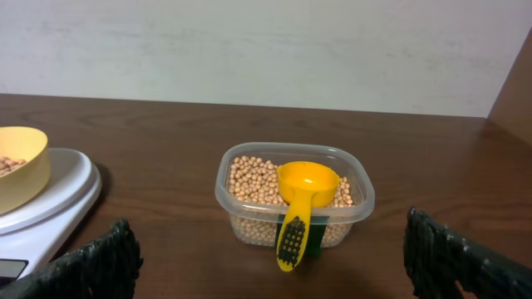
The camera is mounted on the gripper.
What is the distance that the fingertips are from the yellow bowl at <22, 140>?
Approximately 35 cm.
how far forward must the claw go to be level with the yellow scoop
Approximately 19 cm.
left or right to line up w/ the yellow scoop?
Right.
What is the current distance between the fingertips and the scale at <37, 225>?
Approximately 29 cm.
